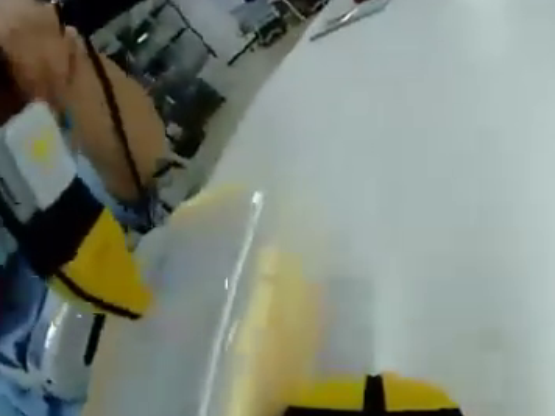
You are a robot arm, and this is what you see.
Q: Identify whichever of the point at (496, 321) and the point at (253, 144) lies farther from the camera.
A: point at (253, 144)
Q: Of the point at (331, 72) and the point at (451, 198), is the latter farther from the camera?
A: no
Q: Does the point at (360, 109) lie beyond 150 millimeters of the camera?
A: yes
